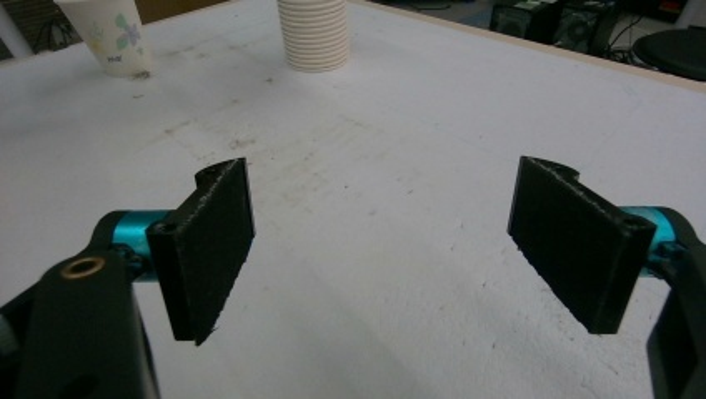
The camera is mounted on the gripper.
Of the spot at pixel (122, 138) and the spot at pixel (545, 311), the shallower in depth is the spot at pixel (545, 311).
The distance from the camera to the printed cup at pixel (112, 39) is 38.3 cm.
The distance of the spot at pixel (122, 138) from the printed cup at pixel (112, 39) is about 14.6 cm.
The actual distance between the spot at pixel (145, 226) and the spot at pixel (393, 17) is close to 51.5 cm.
